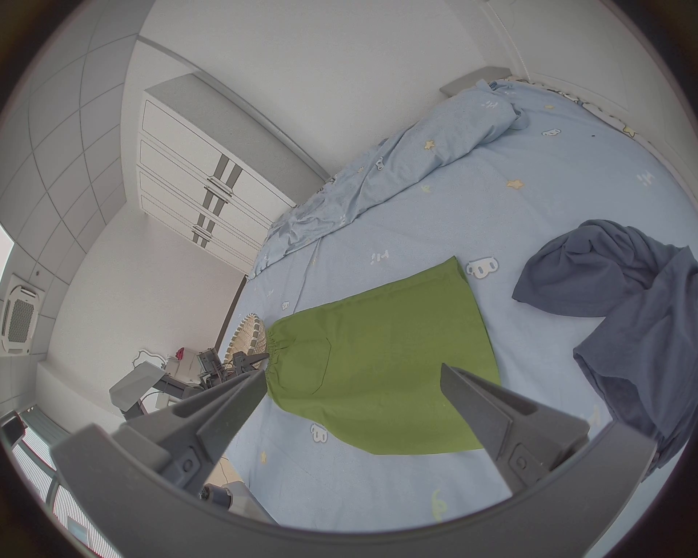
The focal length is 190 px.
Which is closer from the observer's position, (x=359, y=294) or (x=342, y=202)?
(x=359, y=294)

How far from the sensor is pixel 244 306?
3.517 feet

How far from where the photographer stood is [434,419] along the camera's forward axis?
0.190 metres

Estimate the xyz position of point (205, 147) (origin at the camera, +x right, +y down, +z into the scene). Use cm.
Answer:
(-97.4, -90.5, 92.6)

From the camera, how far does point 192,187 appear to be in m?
1.229

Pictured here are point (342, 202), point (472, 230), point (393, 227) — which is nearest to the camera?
point (472, 230)

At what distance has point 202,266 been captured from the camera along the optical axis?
264.2cm

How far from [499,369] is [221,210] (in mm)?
1967

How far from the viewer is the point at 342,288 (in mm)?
479

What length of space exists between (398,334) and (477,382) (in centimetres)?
24.2

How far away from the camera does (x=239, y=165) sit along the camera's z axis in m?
1.062

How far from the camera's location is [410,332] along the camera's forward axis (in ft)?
0.941

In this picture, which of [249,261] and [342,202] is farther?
[249,261]

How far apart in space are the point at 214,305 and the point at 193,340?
68.3 cm

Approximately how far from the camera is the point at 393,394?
9.59 inches

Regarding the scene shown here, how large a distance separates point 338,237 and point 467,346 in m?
0.522

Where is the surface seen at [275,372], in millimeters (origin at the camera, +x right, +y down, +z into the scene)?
(-193, 246, 449)

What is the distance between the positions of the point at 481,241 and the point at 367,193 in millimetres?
404

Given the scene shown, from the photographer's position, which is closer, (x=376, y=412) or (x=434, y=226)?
(x=376, y=412)

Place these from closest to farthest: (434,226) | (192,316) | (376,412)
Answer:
(376,412) < (434,226) < (192,316)

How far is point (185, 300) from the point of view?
2426 mm

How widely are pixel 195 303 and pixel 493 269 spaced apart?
3578mm

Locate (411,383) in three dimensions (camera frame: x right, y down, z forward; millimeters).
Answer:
(90, 148, 240)
